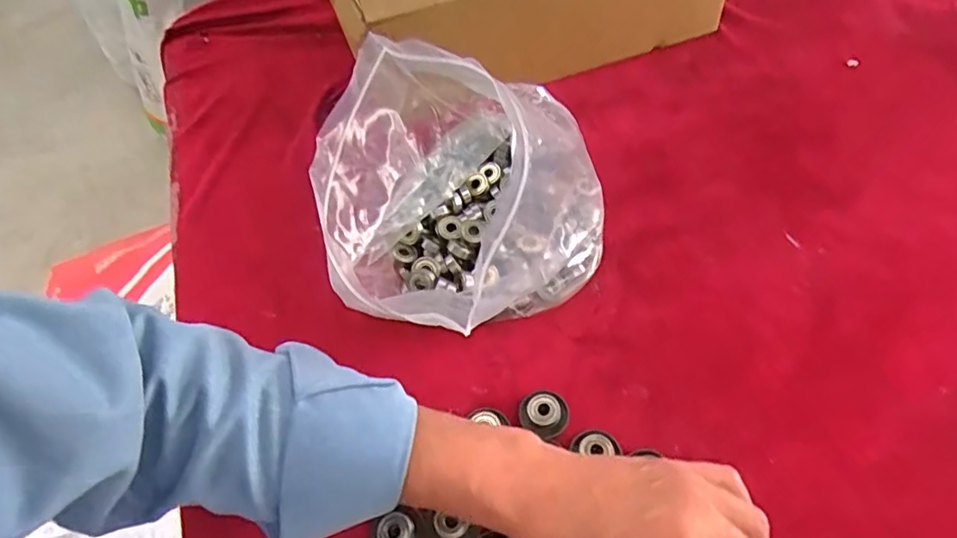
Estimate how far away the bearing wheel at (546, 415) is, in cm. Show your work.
Edge pixels: (518, 415), (569, 415)
True size: about 3.4 cm
Apparent size = 569 - 518 = 51 px
Focal length: about 610 px
Depth = focal length * true size / apparent size = 610 * 3.4 / 51 = 40.7 cm
